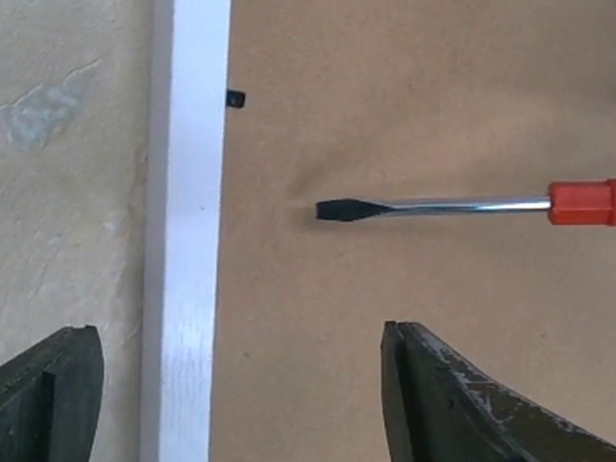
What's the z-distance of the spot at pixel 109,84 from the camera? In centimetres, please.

17.9 centimetres

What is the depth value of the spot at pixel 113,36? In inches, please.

7.0 inches

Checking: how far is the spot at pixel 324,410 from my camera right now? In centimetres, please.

22.9 centimetres

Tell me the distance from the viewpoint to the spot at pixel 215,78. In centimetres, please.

18.5 centimetres

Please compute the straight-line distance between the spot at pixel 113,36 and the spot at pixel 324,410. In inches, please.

5.1 inches

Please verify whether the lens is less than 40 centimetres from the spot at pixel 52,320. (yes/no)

Yes

